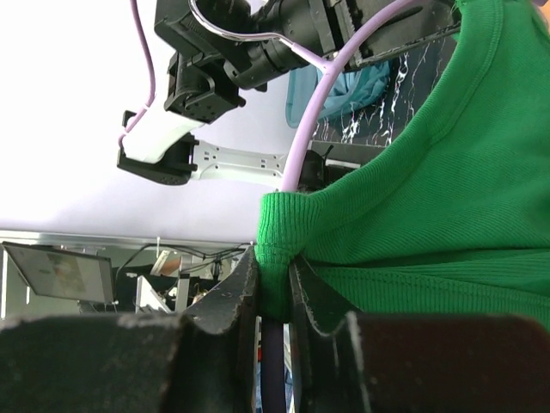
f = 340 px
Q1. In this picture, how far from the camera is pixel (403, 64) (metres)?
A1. about 0.610 m

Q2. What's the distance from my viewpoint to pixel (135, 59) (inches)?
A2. about 32.4 in

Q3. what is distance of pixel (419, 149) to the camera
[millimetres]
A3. about 188 mm

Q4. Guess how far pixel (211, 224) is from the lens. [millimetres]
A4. about 964 mm

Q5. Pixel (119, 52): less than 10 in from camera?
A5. no

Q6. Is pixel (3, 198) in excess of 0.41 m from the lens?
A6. yes

